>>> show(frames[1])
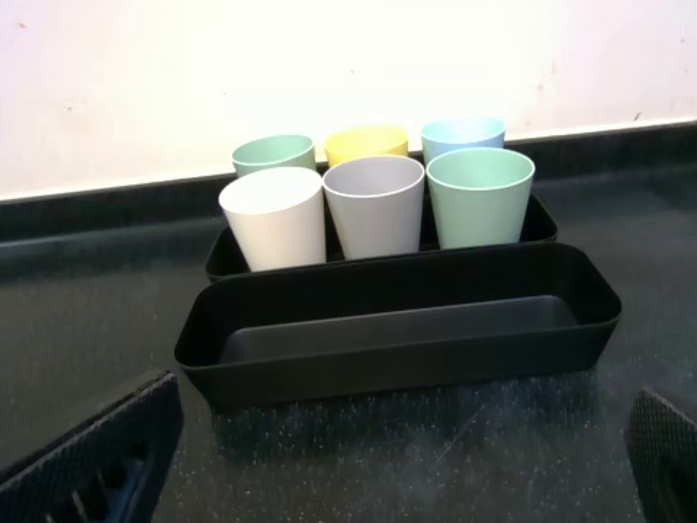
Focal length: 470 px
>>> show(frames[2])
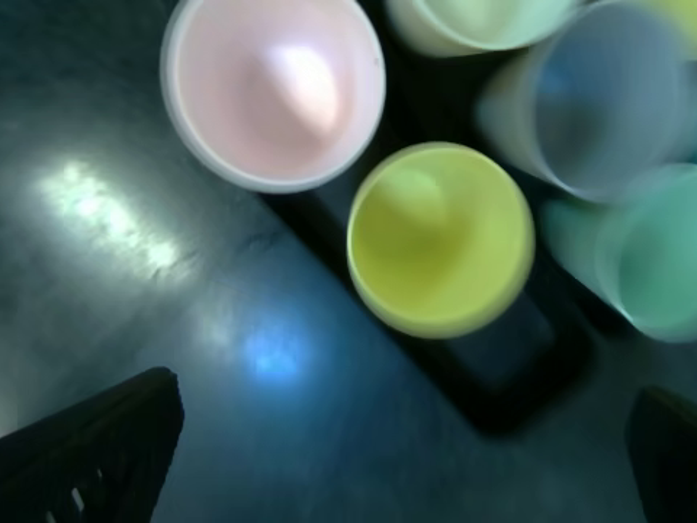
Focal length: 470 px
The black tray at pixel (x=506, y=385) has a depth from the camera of twenty-nine centimetres.
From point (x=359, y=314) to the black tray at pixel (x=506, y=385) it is eleven centimetres.
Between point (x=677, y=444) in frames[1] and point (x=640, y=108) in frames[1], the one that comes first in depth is point (x=677, y=444) in frames[1].
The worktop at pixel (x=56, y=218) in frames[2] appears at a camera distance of twenty-five centimetres.
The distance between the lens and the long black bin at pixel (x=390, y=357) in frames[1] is twenty-eight centimetres.
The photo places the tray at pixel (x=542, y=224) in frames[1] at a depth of thirty-eight centimetres.
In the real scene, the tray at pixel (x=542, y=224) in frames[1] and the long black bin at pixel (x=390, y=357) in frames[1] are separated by nineteen centimetres, point to point.
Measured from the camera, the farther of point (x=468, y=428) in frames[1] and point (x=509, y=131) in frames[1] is point (x=509, y=131) in frames[1].
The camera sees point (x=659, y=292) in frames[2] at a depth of twenty-one centimetres.
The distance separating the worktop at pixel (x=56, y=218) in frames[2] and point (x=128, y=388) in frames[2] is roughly twenty centimetres.
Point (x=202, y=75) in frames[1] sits forty-eight centimetres from the camera.
